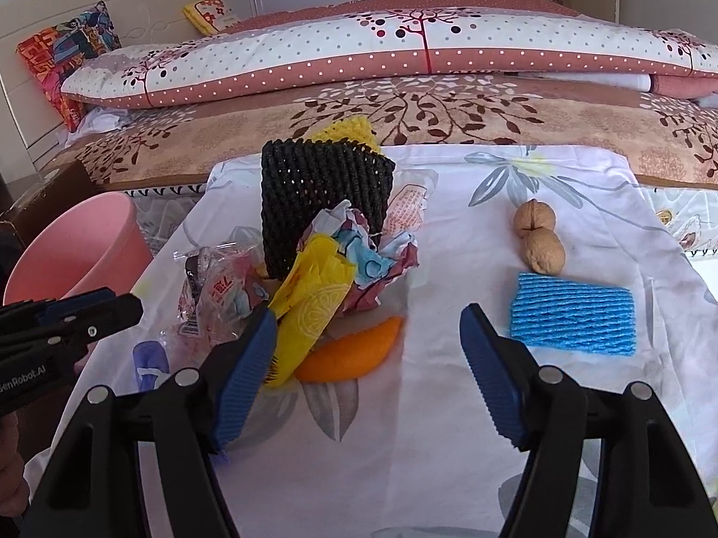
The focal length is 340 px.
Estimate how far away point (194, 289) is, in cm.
19.5
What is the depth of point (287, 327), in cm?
15.9
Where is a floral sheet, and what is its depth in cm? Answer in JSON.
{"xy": [392, 465], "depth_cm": 13.6}
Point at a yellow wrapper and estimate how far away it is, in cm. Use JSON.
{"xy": [317, 284], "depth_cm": 15.5}
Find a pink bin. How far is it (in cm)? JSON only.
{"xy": [94, 247], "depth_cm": 35.9}
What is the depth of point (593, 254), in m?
0.223
